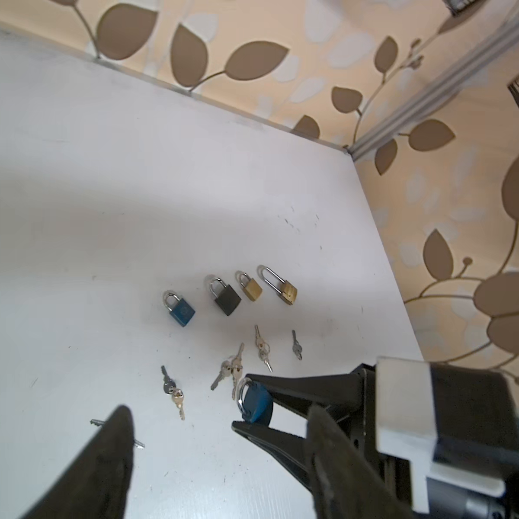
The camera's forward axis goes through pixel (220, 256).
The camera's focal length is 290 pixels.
Prompt: From the gripper camera's point of view, where exactly is the key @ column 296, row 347? Please answer with x, y, z in cm using the axes x forward, y right, z up.
Response: [44.8, 11.5, -12.8]

Prompt: Relative to the camera, what is the 3D location of the blue padlock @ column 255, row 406? Give three values in cm along the axes x forward, y right, z up.
Response: [19.7, 2.3, -9.4]

